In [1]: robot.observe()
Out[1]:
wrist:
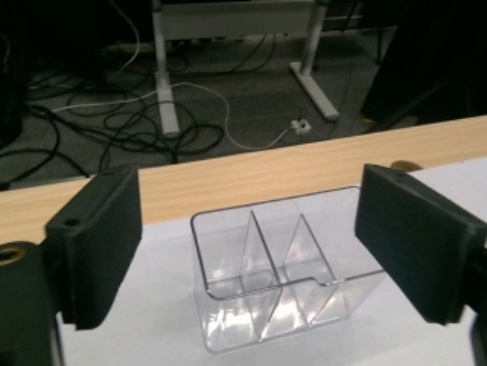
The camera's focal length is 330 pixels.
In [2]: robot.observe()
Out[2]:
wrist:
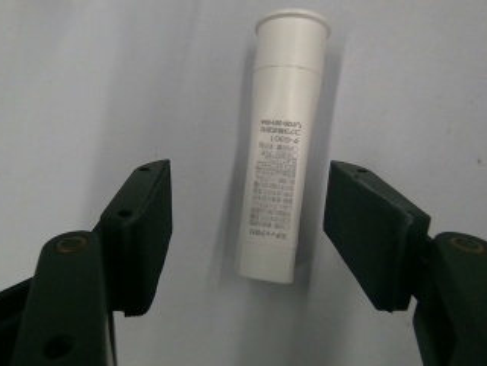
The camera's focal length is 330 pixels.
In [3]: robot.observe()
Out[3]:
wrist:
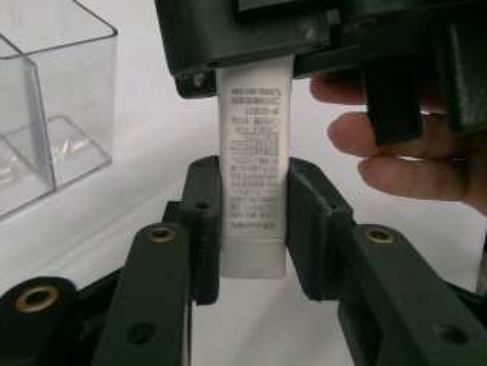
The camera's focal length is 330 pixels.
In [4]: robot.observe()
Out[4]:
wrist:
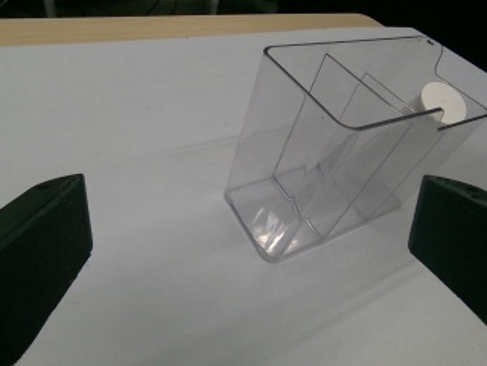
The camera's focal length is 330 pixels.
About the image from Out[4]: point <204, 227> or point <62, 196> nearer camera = point <62, 196>
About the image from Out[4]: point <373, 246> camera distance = 0.7 feet
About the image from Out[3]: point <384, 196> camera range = 0.9 feet
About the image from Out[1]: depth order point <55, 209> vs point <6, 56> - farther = point <6, 56>
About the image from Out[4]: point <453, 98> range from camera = 0.6 feet
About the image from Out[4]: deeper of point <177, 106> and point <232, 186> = point <177, 106>
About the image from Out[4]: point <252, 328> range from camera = 0.6 feet
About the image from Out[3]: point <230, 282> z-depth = 0.6 feet
